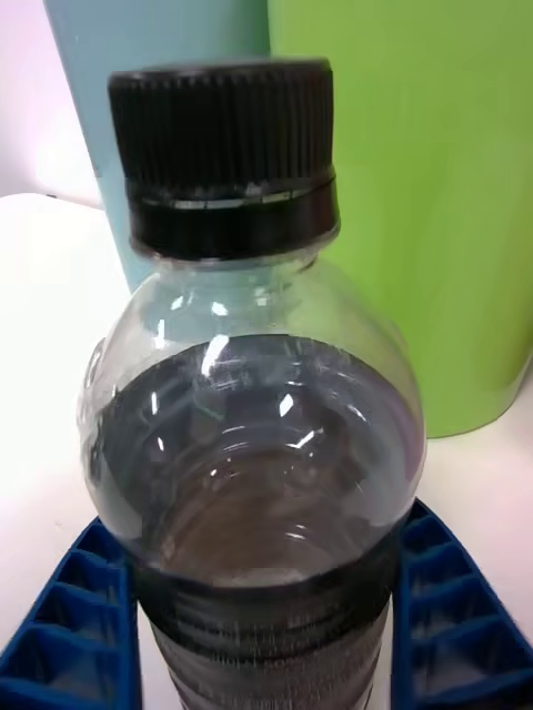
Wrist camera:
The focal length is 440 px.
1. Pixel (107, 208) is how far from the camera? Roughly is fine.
28 centimeters
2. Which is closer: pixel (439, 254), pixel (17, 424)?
Pixel (439, 254)
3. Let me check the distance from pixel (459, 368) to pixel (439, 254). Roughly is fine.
6 centimeters
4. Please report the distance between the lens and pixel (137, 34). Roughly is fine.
21 centimeters
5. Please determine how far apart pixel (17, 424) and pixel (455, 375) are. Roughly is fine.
26 centimeters
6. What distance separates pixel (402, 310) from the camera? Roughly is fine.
19 centimeters
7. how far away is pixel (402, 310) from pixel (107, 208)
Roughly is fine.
20 centimeters
